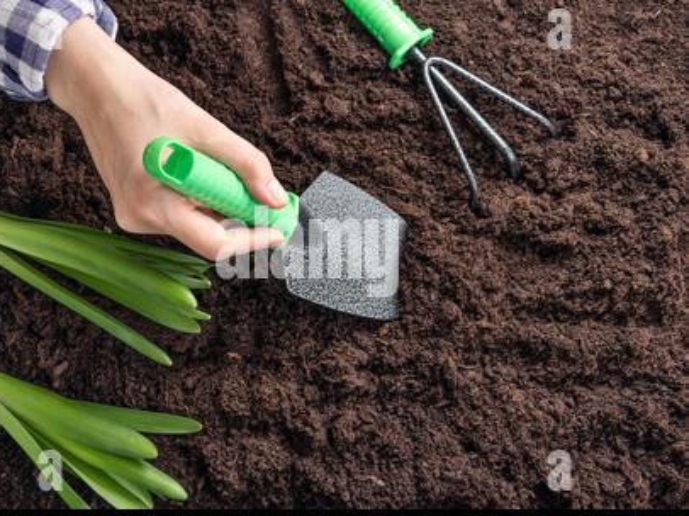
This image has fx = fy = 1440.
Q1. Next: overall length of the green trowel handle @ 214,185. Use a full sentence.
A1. The span of the green trowel handle @ 214,185 along its longest direction is 110 mm.

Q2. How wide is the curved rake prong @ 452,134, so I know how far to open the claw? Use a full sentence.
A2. From the image, the width of the curved rake prong @ 452,134 is estimated at 7 mm.

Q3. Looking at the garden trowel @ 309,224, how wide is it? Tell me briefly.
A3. Edge to edge, the garden trowel @ 309,224 spans 87 mm.

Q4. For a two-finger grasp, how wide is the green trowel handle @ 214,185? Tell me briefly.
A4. For the green trowel handle @ 214,185, the width is 29 mm.

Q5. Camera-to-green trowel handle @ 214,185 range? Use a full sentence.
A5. From where the picture was taken, the green trowel handle @ 214,185 is about 952 mm away.

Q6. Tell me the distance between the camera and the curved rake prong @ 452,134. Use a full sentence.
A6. The camera sees the curved rake prong @ 452,134 at a depth of 1138 mm.

